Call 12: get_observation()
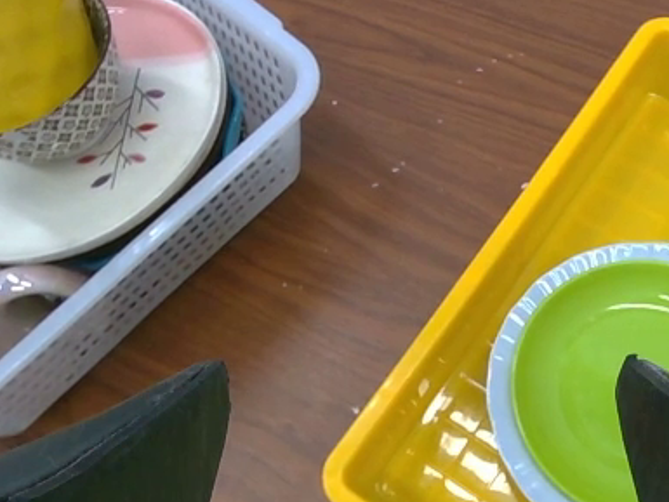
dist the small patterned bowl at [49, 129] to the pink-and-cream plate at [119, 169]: 4.8 centimeters
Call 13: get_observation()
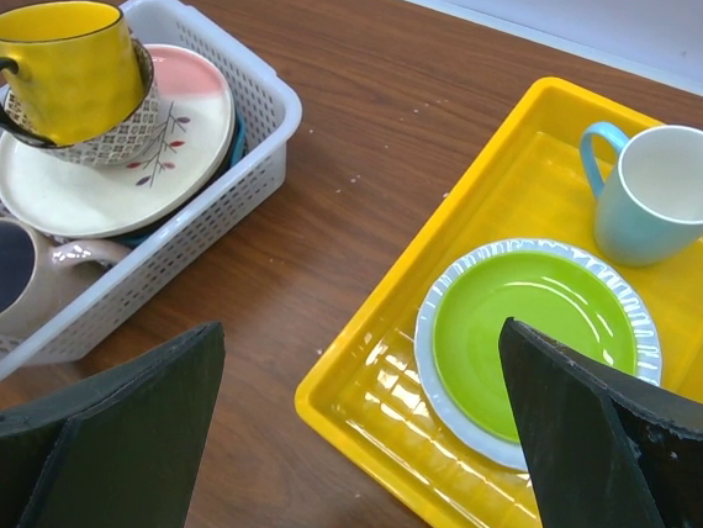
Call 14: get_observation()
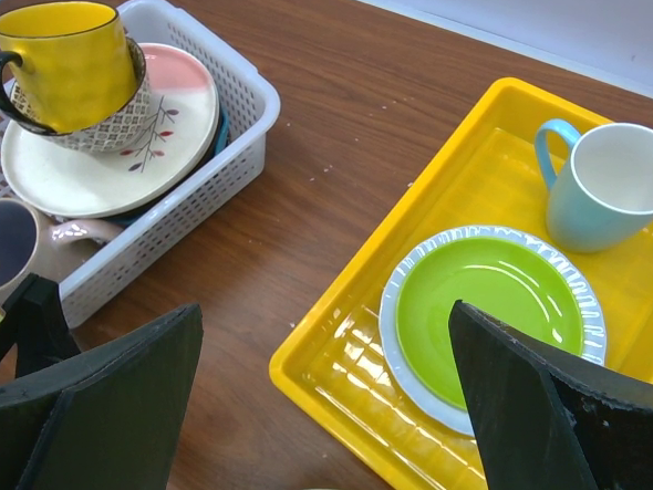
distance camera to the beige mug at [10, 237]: 36.6 centimeters
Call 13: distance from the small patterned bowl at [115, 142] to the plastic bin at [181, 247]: 10.5 centimeters
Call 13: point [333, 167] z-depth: 51.0 centimeters
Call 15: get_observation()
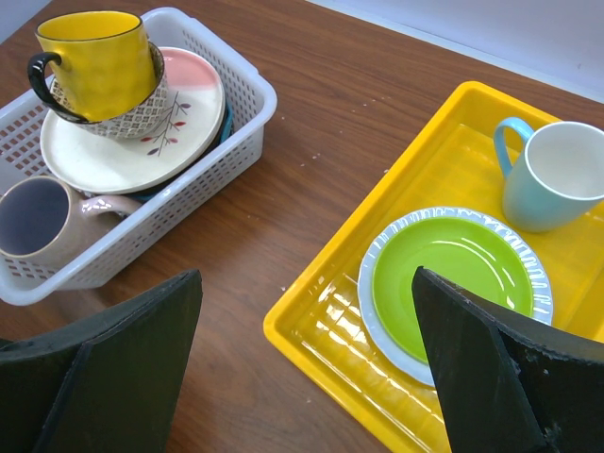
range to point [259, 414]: 37.9 centimeters
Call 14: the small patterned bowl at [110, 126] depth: 35.4 centimeters
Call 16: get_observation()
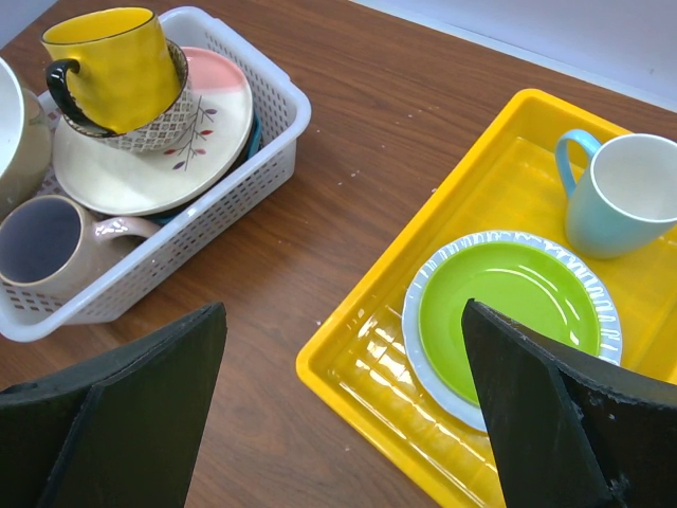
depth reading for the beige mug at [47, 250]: 36.6 centimeters
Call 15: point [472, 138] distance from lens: 46.4 centimeters
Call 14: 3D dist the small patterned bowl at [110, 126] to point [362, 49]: 34.1 centimeters
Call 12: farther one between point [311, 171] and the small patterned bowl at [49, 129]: Point [311, 171]
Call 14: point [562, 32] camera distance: 51.5 centimeters
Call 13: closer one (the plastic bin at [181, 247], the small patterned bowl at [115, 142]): The small patterned bowl
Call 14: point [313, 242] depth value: 45.8 centimeters
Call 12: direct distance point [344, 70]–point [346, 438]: 31.3 centimeters
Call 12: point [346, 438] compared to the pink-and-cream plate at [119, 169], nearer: Point [346, 438]
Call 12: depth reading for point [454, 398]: 41.2 centimeters
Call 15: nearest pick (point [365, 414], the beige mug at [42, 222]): Point [365, 414]
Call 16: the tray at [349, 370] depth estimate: 39.9 centimeters
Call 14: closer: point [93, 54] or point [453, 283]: Point [93, 54]
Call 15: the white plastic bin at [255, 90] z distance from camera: 42.0 centimeters
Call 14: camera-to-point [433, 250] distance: 38.9 centimeters
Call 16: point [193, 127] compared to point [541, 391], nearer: Point [541, 391]
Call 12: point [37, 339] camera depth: 38.6 centimeters
